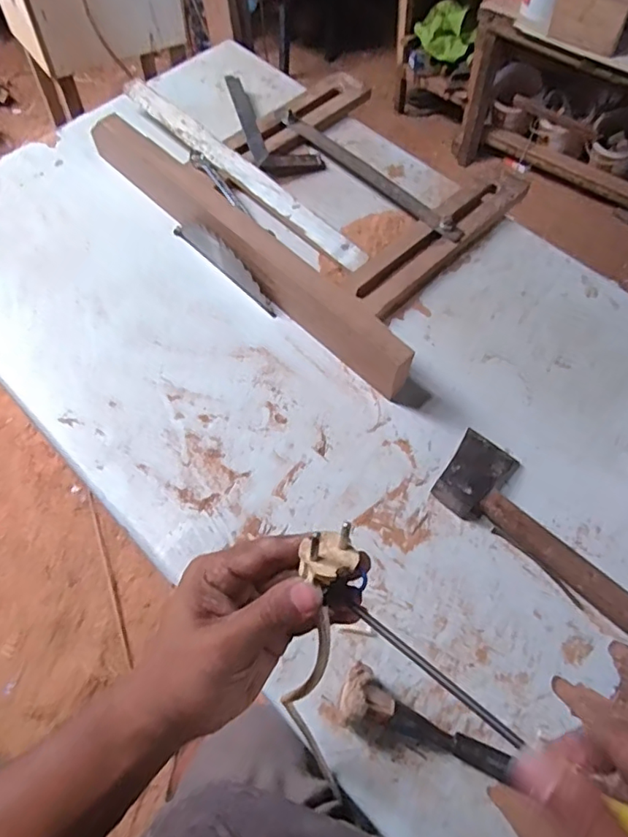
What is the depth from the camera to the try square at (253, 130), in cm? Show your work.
Opposite edges: (225, 77), (322, 170)
Real size across the view ≈ 23.3 cm
Size in the image = √((322 − 225)² + (170 − 77)²) = 134 px
Focal length ≈ 550 px
Distance = focal length × real size ÷ size in the image = 550 × 23.3 ÷ 134 = 95.6 cm
